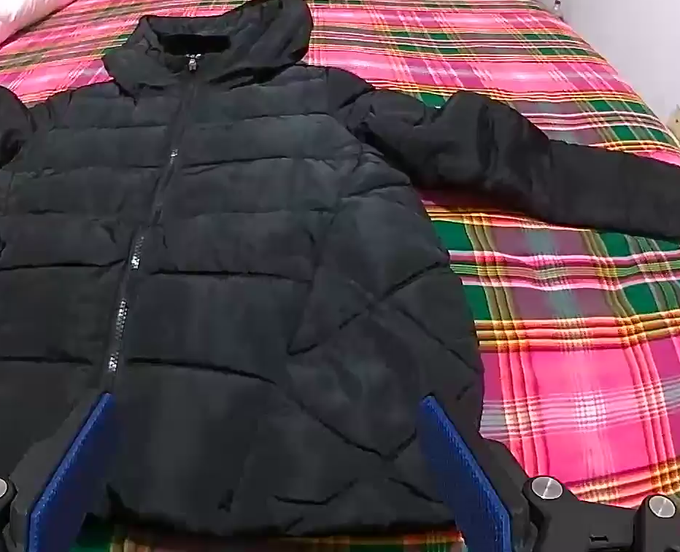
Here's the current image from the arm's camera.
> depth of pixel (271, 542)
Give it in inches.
9.2 in
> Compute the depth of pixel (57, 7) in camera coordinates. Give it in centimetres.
89.4 cm
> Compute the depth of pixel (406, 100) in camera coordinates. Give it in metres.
0.497 m
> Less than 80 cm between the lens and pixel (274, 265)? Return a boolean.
true
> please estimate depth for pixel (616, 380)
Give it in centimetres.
32.3 cm
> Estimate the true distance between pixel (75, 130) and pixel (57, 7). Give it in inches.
34.1 in
